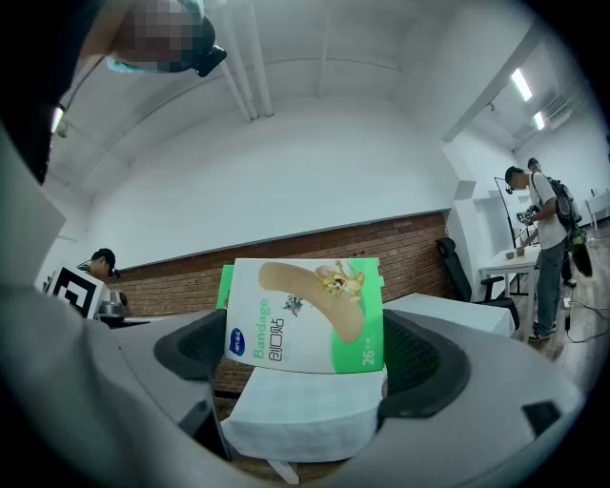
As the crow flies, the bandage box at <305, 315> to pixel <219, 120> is 82.3 inches.
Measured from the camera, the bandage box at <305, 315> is 2.9 inches away.
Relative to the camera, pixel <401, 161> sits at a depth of 43.1 inches.
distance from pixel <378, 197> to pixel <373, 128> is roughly 33.7 inches
